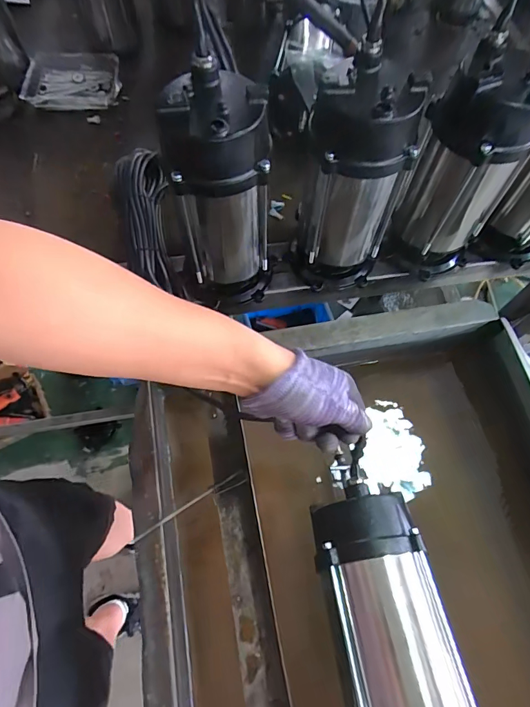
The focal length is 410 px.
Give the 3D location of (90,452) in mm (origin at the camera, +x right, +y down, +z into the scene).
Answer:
(-572, 324, 1329)

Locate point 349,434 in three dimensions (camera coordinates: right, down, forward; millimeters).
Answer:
(83, 80, 401)

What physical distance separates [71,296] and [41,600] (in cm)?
39.8

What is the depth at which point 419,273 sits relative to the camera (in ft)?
2.174

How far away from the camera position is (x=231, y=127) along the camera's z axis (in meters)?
0.396

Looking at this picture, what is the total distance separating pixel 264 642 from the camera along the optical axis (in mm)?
456

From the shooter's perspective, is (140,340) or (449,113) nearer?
(140,340)

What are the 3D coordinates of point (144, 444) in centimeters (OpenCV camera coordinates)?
(-15.9, 12.1, 53.8)

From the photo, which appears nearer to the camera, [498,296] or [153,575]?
[153,575]

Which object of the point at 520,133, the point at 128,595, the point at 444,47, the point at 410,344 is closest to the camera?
the point at 520,133

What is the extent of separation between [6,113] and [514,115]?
919 millimetres

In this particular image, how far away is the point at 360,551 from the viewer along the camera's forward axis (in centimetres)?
42.6

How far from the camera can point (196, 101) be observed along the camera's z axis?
41.4 cm

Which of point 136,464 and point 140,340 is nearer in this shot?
point 140,340

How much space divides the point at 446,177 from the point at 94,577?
131.9cm

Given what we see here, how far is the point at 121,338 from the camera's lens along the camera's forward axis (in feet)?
0.991

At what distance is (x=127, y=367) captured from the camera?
0.321 metres

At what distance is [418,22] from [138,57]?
666 mm

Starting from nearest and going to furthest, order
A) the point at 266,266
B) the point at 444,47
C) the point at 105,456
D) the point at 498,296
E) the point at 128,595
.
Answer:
the point at 266,266, the point at 444,47, the point at 128,595, the point at 105,456, the point at 498,296

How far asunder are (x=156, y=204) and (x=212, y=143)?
1.103 ft

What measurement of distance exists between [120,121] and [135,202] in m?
0.274

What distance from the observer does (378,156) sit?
0.437 meters

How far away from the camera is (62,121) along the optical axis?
84.7cm
